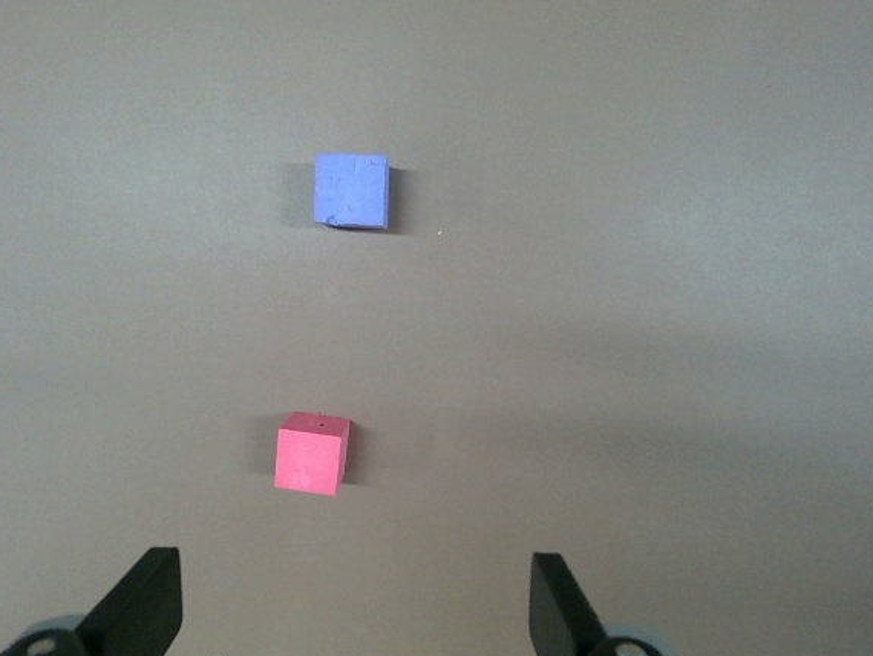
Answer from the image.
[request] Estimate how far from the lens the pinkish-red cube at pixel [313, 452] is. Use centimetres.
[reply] approx. 55.4 centimetres
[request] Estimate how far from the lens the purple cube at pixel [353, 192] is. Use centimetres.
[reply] approx. 51.0 centimetres
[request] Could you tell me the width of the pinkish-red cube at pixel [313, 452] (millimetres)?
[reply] approx. 66 millimetres
